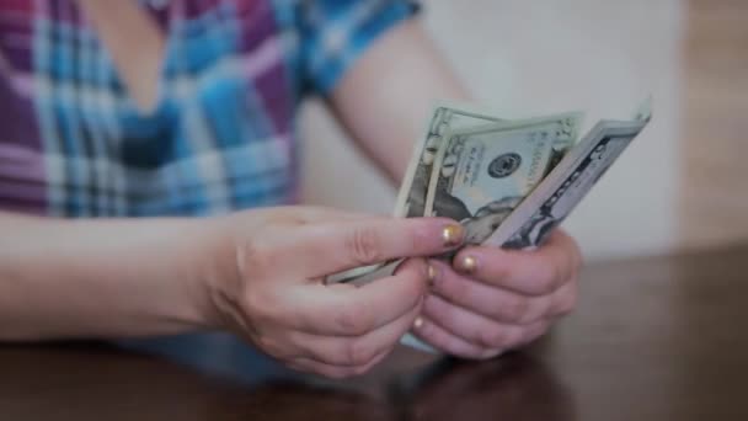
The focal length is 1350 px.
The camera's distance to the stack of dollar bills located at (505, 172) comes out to 681 millimetres.
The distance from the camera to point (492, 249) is 700 millimetres.
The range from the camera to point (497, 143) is 675 millimetres.
